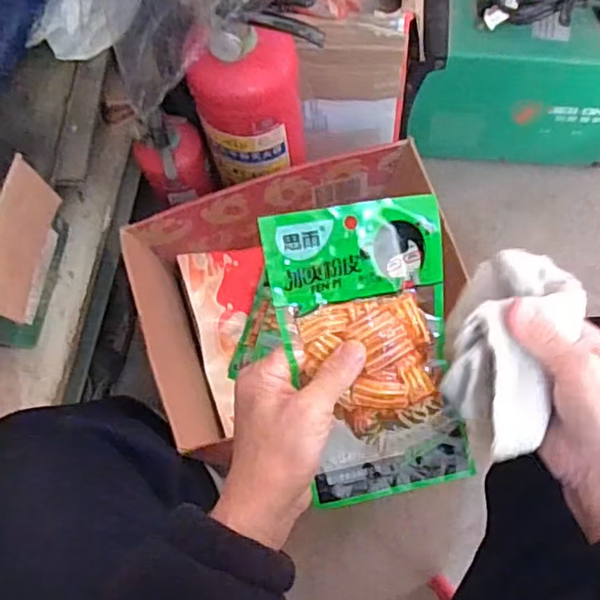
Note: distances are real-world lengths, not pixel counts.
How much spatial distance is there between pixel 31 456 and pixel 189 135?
0.492 metres

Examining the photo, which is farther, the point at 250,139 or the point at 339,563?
the point at 339,563

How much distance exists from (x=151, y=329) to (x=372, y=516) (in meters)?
0.409

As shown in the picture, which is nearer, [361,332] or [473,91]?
[361,332]

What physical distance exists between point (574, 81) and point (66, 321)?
29.80 inches

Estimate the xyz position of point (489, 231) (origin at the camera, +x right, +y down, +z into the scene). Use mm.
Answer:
(309, -111, 992)

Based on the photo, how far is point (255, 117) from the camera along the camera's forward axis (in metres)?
0.745

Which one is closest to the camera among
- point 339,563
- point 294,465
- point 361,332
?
point 294,465

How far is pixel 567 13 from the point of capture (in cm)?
76.7

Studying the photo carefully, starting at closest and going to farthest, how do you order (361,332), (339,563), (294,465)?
(294,465)
(361,332)
(339,563)

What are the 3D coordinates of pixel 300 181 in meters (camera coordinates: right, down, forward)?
(0.003, -0.156, 0.841)

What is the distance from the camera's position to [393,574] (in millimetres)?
846

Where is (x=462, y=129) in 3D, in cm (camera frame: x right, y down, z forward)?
(25.5, -26.5, 96.8)

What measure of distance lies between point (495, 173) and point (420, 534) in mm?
603

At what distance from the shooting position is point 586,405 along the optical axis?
1.058 ft

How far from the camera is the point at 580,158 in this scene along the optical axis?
988mm

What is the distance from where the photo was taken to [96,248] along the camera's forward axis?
34.26 inches

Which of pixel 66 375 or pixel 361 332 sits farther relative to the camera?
pixel 66 375

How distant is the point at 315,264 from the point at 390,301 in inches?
1.94

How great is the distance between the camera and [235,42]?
0.667 metres

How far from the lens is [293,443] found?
32.8cm

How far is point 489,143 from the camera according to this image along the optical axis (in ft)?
3.274

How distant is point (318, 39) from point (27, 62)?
1.292ft
